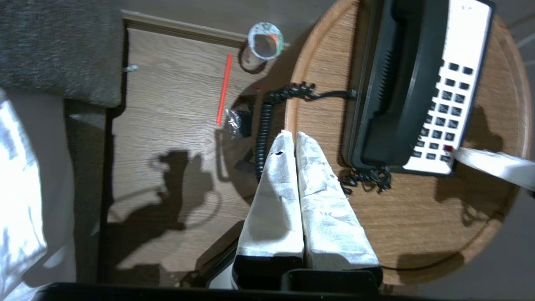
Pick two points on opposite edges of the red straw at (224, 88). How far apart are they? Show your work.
True span ≈ 24.2 cm
Edge pixels: (218, 125), (230, 54)
Span in the image = √((230 − 218)² + (125 − 54)²) = 72 px
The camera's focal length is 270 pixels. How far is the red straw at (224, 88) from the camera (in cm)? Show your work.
Distance = focal length × true span ÷ span in the image = 270 × 24.2 ÷ 72 = 90.8 cm
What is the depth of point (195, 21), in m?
0.753
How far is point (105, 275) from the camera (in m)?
0.796
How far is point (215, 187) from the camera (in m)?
0.888
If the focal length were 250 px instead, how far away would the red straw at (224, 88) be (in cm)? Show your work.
Distance = focal length × true span ÷ span in the image = 250 × 24.2 ÷ 72 = 84.0 cm
